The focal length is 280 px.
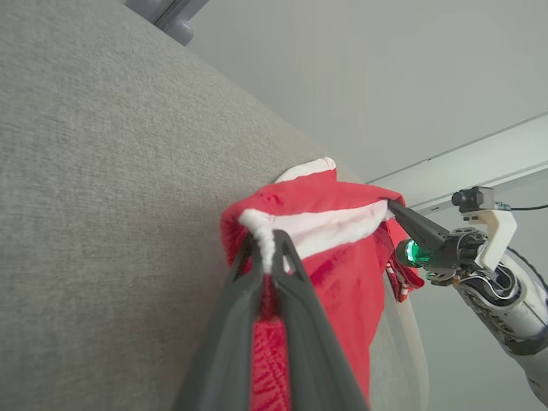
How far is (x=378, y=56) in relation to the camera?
666 mm

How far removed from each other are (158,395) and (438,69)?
35.61 inches

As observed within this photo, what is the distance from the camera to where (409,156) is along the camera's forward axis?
1.134 m

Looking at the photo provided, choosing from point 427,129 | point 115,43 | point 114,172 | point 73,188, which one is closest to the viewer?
point 73,188

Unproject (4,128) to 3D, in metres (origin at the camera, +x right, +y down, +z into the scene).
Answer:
(-0.103, -0.030, 0.104)

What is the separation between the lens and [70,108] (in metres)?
0.132

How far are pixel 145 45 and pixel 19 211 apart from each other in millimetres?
159

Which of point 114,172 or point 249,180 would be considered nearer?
point 114,172

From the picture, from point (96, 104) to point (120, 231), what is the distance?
71 mm

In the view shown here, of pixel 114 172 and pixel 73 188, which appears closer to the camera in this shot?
pixel 73 188

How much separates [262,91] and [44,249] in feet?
2.188

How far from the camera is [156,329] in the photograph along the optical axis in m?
0.122

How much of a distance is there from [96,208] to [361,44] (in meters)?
0.674

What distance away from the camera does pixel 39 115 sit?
0.118 m

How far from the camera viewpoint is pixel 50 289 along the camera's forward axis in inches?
3.74

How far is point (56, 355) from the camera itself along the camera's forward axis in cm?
8.9

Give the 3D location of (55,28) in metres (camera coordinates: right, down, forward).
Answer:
(-0.115, -0.093, 0.144)

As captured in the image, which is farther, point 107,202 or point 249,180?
point 249,180

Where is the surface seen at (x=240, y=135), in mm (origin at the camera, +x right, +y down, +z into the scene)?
(-31, -66, 266)

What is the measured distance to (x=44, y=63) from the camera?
5.14 inches

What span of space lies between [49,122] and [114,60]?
74mm

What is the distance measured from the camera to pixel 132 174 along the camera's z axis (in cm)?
14.5

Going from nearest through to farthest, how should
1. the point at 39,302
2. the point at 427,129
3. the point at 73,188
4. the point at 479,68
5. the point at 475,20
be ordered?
1. the point at 39,302
2. the point at 73,188
3. the point at 475,20
4. the point at 479,68
5. the point at 427,129
